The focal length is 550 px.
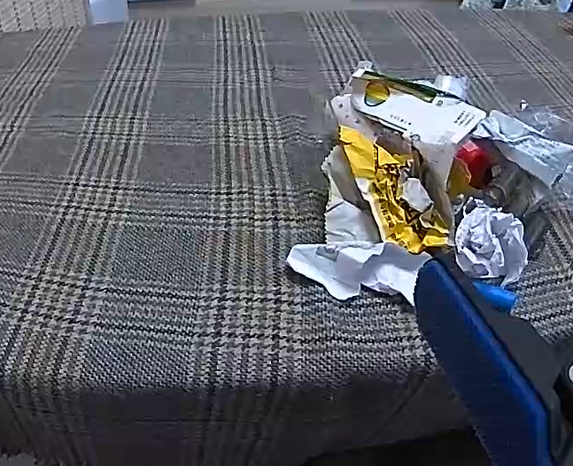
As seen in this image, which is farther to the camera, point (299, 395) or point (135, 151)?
point (135, 151)

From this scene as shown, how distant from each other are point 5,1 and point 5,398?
2.682 ft

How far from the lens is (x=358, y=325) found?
32.2 cm

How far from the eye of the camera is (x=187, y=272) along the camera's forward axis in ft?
1.143

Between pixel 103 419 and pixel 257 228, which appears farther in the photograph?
pixel 257 228

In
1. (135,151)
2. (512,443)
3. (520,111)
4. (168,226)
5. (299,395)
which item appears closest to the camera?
(512,443)

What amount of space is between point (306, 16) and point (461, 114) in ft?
1.300

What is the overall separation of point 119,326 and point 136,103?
0.880ft

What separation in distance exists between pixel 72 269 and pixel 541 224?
32.7cm

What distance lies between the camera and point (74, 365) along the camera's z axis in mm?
290

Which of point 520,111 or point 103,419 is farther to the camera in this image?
point 520,111

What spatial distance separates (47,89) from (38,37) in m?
0.161

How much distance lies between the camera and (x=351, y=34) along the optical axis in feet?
2.078

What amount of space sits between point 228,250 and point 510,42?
486 mm

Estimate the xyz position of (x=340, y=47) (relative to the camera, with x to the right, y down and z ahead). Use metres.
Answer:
(0.066, -0.211, 0.604)

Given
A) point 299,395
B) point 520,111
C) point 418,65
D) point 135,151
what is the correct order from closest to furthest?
point 299,395 → point 135,151 → point 520,111 → point 418,65

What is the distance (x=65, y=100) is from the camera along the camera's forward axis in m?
0.504

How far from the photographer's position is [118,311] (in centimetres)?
32.1

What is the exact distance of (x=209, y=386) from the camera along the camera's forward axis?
11.52 inches

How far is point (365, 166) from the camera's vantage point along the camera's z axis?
34.8 centimetres

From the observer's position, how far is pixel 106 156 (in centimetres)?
43.8

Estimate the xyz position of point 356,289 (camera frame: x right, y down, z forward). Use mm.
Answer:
(43, 35, 335)

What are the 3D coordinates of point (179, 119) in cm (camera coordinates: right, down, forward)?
(-9.7, -10.3, 48.2)
